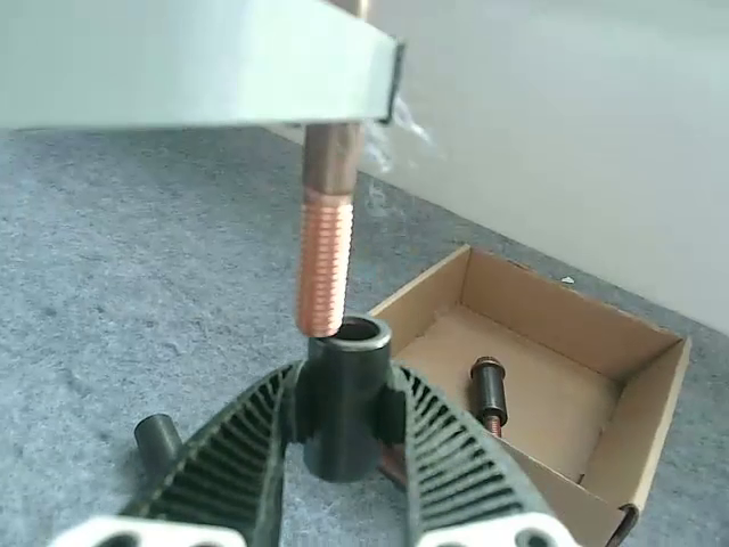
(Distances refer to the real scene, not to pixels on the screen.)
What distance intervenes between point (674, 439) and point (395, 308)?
0.603 ft

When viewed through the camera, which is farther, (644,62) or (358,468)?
(644,62)

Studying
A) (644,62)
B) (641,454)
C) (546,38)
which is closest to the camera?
(641,454)

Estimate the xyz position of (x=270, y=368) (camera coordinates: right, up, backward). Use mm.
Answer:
(-64, -57, -310)

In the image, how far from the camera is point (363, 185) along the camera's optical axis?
0.578 m

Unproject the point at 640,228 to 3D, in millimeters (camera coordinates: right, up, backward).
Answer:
(220, 38, -432)

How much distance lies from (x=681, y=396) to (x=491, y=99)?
11.62 inches

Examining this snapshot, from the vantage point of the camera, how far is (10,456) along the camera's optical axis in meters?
0.236

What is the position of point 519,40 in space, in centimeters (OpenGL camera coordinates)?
(12.3, 20.2, -44.5)

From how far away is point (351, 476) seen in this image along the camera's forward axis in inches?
4.60

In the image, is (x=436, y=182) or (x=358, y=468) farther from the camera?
(x=436, y=182)

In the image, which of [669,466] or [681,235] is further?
[681,235]

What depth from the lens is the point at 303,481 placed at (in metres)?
0.248

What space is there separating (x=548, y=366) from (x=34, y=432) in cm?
29.7

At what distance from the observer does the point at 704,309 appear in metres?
0.420

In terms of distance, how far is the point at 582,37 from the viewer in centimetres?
41.3

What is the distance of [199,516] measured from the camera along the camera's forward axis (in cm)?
7.8

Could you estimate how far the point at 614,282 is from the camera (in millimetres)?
460

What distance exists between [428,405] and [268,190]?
455 millimetres

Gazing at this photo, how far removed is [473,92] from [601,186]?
5.82 inches

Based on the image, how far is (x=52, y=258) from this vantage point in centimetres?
37.6

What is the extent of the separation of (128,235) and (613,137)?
0.404 metres

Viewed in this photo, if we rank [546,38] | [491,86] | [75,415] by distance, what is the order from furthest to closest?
1. [491,86]
2. [546,38]
3. [75,415]
